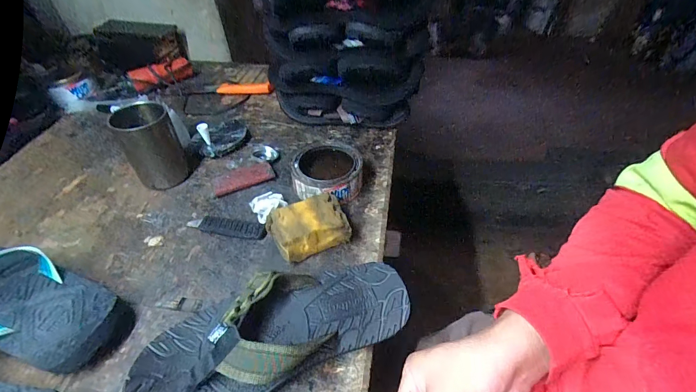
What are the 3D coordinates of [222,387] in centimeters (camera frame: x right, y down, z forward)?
(-11.3, 17.3, 30.7)

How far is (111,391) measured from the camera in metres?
0.326

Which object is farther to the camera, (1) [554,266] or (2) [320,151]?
(2) [320,151]

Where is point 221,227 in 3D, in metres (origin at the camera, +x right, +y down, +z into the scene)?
(-0.172, 0.042, 0.463)

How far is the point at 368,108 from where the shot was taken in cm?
59.8

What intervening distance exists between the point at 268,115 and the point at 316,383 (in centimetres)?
51.0

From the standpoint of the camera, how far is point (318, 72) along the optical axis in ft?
1.877

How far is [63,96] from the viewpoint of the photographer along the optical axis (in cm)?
72.5

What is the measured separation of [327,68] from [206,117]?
0.294 meters

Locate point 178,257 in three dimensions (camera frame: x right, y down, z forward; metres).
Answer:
(-0.218, 0.079, 0.437)

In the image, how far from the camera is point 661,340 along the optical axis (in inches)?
9.45

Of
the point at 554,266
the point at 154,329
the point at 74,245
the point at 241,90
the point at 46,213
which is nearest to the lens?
the point at 554,266

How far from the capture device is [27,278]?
380 mm

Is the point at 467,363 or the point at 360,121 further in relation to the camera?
the point at 360,121

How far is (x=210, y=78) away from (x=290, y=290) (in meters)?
0.644

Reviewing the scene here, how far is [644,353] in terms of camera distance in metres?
0.247

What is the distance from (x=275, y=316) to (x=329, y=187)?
0.189 meters

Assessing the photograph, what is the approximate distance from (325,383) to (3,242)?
0.482 meters

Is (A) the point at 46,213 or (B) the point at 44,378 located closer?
(B) the point at 44,378

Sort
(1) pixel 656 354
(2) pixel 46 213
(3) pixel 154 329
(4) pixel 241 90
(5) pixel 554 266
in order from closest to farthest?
(1) pixel 656 354
(5) pixel 554 266
(3) pixel 154 329
(2) pixel 46 213
(4) pixel 241 90

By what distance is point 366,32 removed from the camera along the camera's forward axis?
51.9cm

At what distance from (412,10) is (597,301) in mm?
423

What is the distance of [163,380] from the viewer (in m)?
0.299
